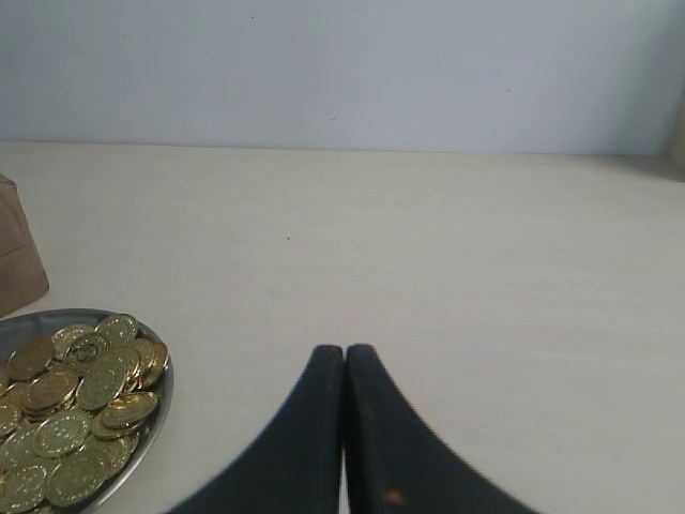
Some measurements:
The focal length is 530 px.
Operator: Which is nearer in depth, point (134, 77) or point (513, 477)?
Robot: Point (513, 477).
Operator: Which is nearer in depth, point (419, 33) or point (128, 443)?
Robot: Point (128, 443).
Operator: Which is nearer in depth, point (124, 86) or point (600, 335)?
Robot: Point (600, 335).
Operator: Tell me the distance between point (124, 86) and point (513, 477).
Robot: Around 0.634 m.
